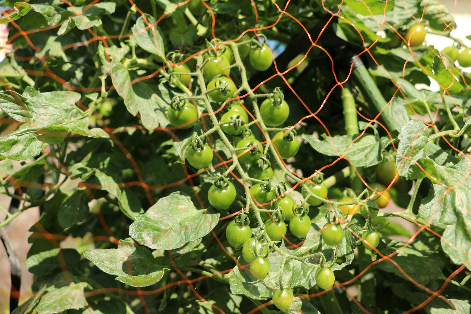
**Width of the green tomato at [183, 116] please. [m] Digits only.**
0.025

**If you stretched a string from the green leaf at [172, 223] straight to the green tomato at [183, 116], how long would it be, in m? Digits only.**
0.089

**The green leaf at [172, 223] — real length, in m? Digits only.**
0.073

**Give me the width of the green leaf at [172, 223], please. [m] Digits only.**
0.040

